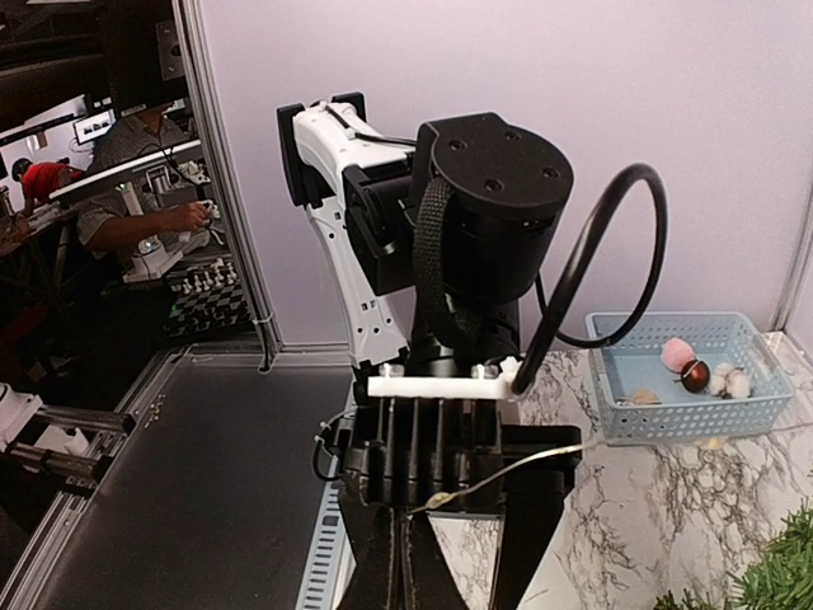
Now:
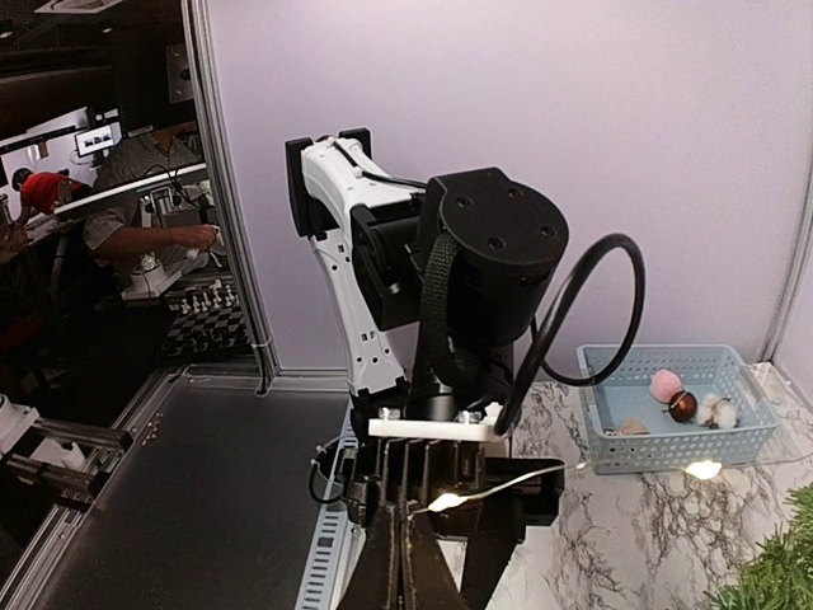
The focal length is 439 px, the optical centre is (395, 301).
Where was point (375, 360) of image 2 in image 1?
[376, 330]
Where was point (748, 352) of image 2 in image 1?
[761, 321]
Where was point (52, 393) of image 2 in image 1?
[60, 381]
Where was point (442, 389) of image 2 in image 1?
[443, 352]
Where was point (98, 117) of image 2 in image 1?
[96, 104]
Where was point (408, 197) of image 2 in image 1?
[403, 156]
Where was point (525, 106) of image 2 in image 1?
[525, 67]
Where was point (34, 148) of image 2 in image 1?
[33, 138]
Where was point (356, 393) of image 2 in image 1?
[358, 365]
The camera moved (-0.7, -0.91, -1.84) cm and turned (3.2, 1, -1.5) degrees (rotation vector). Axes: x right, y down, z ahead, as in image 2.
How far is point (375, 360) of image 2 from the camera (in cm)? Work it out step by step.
Match in image 1: (376, 330)
Lens distortion: small
Without the rotation = (376, 330) rotated by (-3.2, -1, 1.5) degrees = (367, 354)
Shift in x = 367 - 375 = -8 px, too small to triangulate
Estimated depth: about 49.7 cm
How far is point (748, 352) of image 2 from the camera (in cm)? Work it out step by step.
Match in image 1: (761, 321)
Lens distortion: too large to triangulate
Estimated depth: about 70.7 cm
